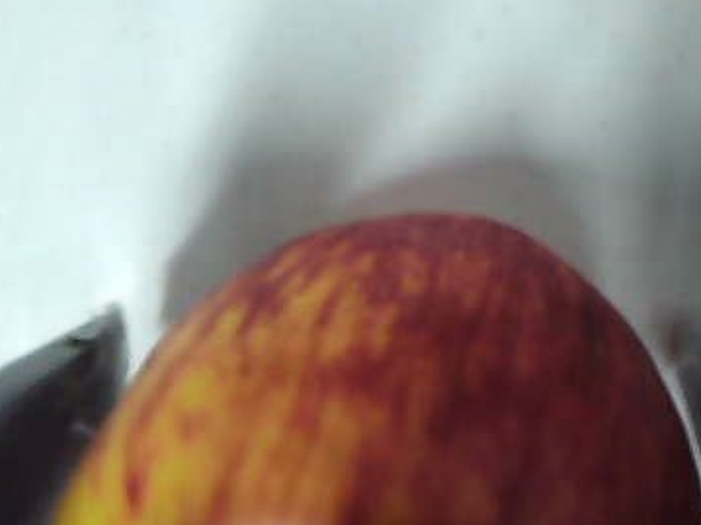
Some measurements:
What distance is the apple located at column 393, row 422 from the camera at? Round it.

3 inches.

